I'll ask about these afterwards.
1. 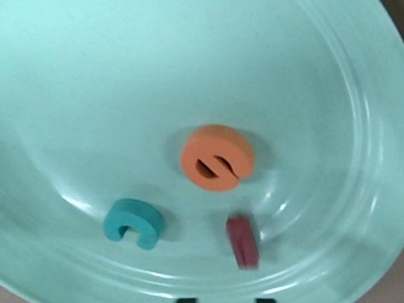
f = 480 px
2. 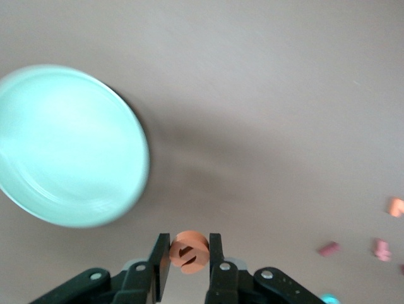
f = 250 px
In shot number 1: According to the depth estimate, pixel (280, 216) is 7.4 inches from the camera.
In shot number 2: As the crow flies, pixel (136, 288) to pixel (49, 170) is 11.2 inches.
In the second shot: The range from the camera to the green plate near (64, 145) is 12.2 inches.
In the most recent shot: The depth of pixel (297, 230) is 13.8 inches.
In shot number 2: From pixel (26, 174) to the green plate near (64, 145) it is 2.6 inches.
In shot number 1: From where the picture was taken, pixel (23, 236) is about 8.6 inches away.
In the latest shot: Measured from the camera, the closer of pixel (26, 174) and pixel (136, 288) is pixel (136, 288).
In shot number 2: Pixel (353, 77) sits 11.5 inches from the camera.
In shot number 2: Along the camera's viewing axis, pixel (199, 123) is 12.1 inches out.
